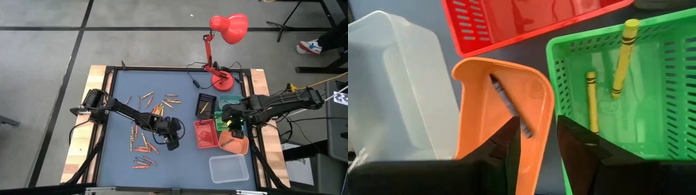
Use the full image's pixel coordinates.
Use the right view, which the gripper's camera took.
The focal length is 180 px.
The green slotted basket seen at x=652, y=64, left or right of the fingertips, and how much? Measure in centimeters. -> Close to 11.8 centimeters to the right.
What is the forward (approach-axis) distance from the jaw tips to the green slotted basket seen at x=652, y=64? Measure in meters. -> It's 0.076 meters.
